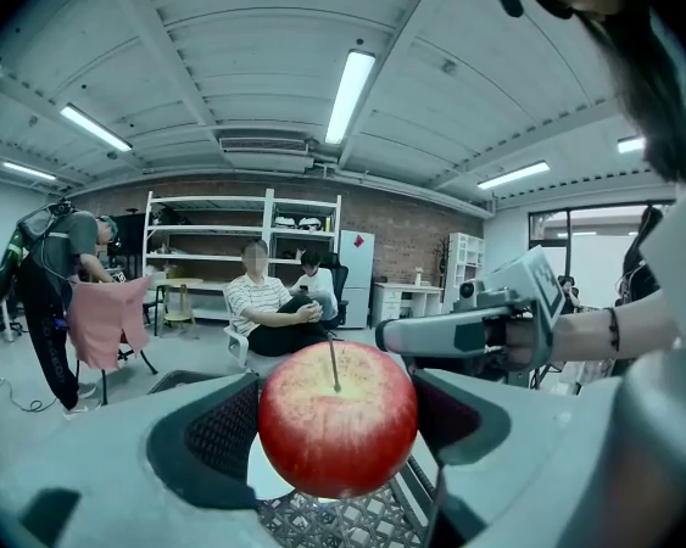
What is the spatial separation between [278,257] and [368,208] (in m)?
1.96

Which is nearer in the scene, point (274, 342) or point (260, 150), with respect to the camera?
point (274, 342)

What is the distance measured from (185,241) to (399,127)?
154.80 inches

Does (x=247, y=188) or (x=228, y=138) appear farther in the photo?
(x=247, y=188)

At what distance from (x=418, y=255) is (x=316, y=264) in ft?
8.80

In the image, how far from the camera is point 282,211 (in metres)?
2.97

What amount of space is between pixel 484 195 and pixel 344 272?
13.340 ft

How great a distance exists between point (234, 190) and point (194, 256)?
1.43 m

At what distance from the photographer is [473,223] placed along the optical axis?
13.970 feet

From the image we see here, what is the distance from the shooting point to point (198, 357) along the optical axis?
1.51 m

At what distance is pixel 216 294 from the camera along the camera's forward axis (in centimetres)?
287.4

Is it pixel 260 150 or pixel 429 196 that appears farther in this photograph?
pixel 429 196

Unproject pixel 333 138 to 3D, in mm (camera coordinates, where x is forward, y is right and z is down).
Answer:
(1991, -109, -1672)

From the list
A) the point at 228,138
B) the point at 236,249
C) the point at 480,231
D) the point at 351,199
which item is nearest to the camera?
the point at 228,138

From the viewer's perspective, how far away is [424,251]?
389.5cm

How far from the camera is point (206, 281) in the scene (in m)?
2.70

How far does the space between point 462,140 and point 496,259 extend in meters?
3.34

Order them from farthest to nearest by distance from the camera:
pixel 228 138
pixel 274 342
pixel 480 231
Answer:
pixel 480 231 → pixel 228 138 → pixel 274 342

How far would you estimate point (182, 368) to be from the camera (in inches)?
49.66

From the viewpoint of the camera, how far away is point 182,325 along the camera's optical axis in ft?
6.94

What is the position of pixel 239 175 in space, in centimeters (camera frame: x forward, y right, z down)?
(289.7, -187.2, -182.2)

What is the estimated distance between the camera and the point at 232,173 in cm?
285.9

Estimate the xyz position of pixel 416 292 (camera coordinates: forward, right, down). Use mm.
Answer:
(3604, 1491, 375)
